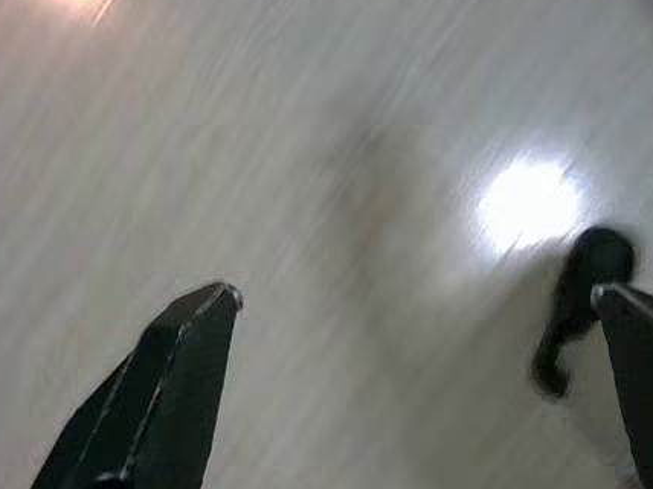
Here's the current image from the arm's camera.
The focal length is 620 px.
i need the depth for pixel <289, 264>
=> 0.685 m.
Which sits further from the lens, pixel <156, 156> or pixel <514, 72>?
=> Pixel <156, 156>.
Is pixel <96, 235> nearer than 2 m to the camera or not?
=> Yep.
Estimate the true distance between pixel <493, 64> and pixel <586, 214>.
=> 0.178 m.
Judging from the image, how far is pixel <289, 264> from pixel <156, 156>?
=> 0.198 m.
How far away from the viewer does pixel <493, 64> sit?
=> 0.611 m.
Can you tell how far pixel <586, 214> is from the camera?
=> 0.606 m.
